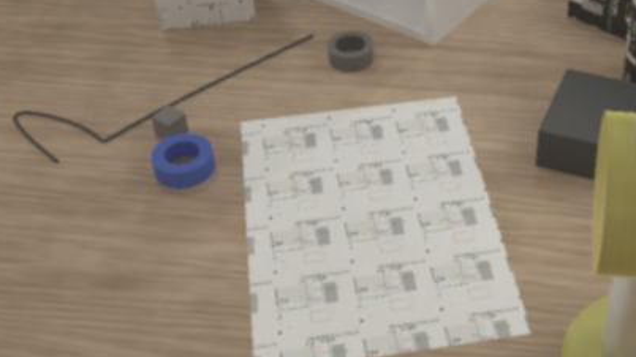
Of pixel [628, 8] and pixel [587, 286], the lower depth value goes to pixel [587, 286].
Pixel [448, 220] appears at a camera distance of 870 millimeters.
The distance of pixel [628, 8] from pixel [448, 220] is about 329 millimeters.
